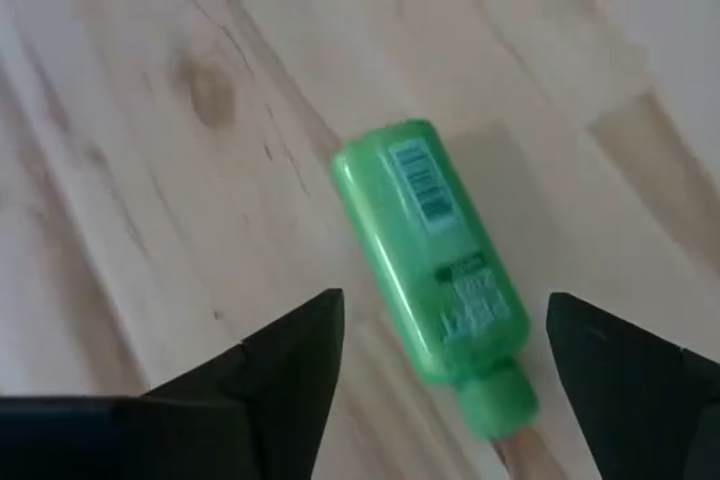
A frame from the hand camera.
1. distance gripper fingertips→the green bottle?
22 millimeters.
